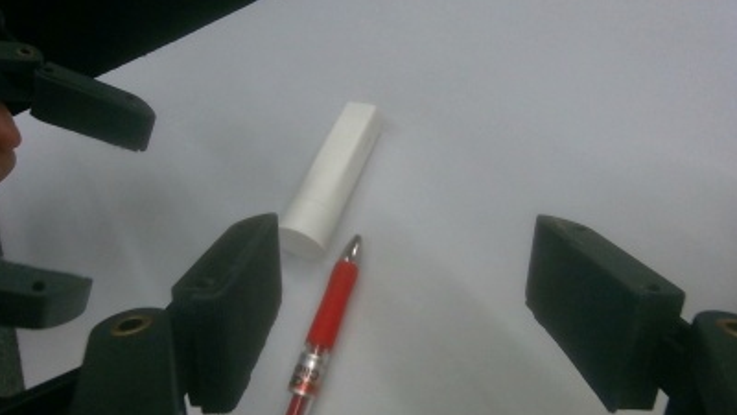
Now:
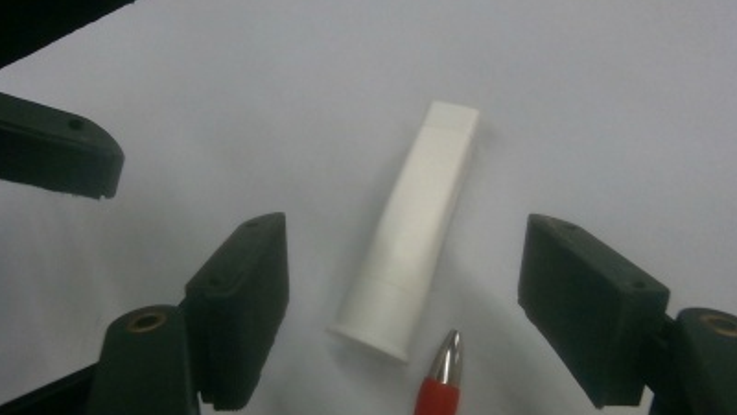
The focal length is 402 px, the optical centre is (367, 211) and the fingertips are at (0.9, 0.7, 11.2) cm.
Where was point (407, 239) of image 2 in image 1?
[325, 175]
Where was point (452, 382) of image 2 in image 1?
[353, 261]
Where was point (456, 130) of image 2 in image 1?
[360, 117]
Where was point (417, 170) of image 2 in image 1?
[333, 139]
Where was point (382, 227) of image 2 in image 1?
[310, 171]
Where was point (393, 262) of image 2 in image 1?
[315, 187]
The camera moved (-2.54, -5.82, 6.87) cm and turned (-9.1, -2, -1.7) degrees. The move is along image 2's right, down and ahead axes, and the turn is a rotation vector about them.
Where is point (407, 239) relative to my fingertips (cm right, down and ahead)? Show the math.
Match in image 1: (325, 175)
Lens distortion: small
Without the rotation = (325, 175) rotated by (9.1, 2, 1.7) degrees = (340, 108)
Disparity in y = 108 − 239 = -131 px
Pixels from centre = 108 − 211 = -103 px
Depth = (focal length × move down − pixels from centre × move ahead) / disparity = (402 × (-5.82) − (-103) × 6.87) / (-131) = (-2339.64 − (-707.61)) / (-131) = -1632.03 / (-131) = 12.5 cm
Right of the camera = (x − centre x) × depth / focal length = (407 − 367) × 12.5 / 402 = 1.2 cm
Down from the camera = (y − centre y) × depth / focal length = (239 − 211) × 12.5 / 402 = 0.9 cm
From the fingertips = (right, down, depth) − fingertips = (1.2, 0.9, 12.5) − (0.9, 0.7, 11.2) = (0.3, 0.2, 1.3) cm
Would the fingertips close on that exact spot? maybe
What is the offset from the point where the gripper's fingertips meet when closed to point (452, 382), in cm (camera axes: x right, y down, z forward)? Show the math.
Match in image 1: (353, 261)
Lens distortion: small
Without the rotation = (353, 261) rotated by (9.1, 2, 1.7) degrees = (367, 197)
Disparity in y = 197 − 382 = -185 px
Pixels from centre = 197 − 211 = -14 px
Depth = (focal length × move down − pixels from centre × move ahead) / disparity = (402 × (-5.82) − (-14) × 6.87) / (-185) = (-2339.64 − (-96.18)) / (-185) = -2243.46 / (-185) = 12.1 cm
Right of the camera = (x − centre x) × depth / focal length = (452 − 367) × 12.1 / 402 = 2.6 cm
Down from the camera = (y − centre y) × depth / focal length = (382 − 211) × 12.1 / 402 = 5.1 cm
From the fingertips = (right, down, depth) − fingertips = (2.6, 5.1, 12.1) − (0.9, 0.7, 11.2) = (1.7, 4.4, 0.9) cm
Would the fingertips close on that exact spot? no
